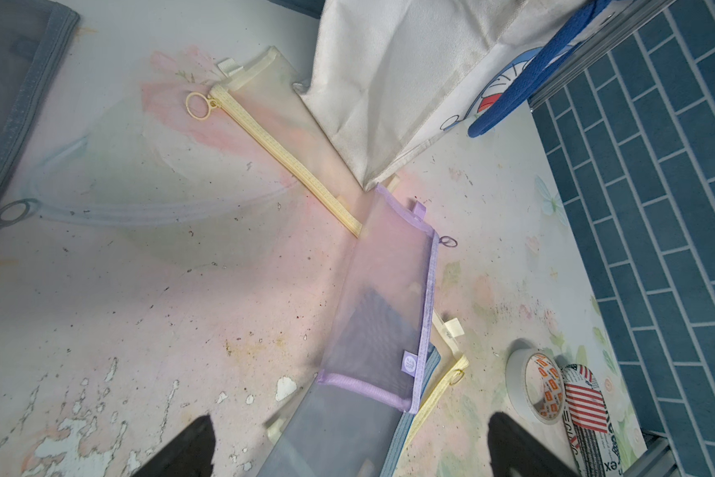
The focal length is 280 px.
Measured against the claw, the tape roll at (526, 365) lies right.
To reach the lilac pouch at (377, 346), the hand has to go right.
